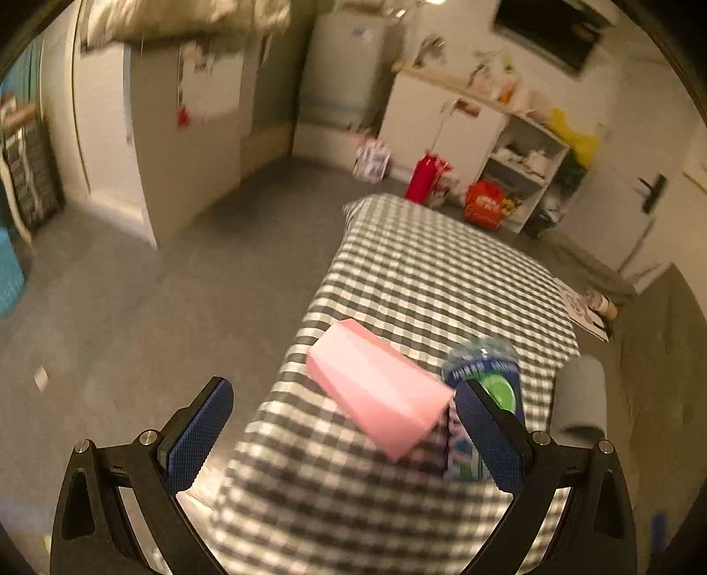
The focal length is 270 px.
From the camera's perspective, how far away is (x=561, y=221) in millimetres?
1557

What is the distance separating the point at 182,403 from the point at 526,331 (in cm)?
79.7

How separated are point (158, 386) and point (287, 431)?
67.5 centimetres

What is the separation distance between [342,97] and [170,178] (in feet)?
3.773

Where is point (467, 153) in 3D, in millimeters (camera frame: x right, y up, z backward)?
(783, 946, -1416)

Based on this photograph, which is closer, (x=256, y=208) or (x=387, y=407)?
(x=387, y=407)

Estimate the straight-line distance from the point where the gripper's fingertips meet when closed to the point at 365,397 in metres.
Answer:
0.053

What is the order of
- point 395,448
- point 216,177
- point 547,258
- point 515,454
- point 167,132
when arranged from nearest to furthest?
point 515,454, point 395,448, point 167,132, point 547,258, point 216,177

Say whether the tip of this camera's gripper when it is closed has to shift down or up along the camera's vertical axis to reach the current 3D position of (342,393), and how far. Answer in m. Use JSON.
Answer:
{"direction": "down", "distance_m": 0.030}

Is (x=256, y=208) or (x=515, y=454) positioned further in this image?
(x=256, y=208)

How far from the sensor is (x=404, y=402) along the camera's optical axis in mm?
162

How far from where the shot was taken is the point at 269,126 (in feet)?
4.452

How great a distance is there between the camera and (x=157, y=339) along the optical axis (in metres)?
0.708

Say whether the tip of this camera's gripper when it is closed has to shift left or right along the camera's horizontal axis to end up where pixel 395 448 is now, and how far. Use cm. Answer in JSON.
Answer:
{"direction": "right", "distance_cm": 3.5}

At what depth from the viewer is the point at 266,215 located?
1188 mm

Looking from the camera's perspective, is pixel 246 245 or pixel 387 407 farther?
pixel 246 245

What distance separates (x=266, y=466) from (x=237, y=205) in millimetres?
1285

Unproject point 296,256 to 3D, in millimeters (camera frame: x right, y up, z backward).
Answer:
(-192, 178, -1052)

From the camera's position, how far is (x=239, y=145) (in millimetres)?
1151

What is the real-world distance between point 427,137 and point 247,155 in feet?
3.626

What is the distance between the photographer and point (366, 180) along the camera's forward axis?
1629mm

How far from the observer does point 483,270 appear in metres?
0.368

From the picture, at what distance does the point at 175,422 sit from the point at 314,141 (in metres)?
1.908

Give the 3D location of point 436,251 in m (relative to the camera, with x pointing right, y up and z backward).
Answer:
(0.132, 0.073, -0.371)

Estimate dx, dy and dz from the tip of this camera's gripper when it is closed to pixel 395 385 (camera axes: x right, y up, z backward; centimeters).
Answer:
(3.3, -2.0, -3.8)

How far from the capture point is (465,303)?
314mm

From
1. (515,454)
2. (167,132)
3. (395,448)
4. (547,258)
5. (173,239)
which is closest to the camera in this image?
(515,454)
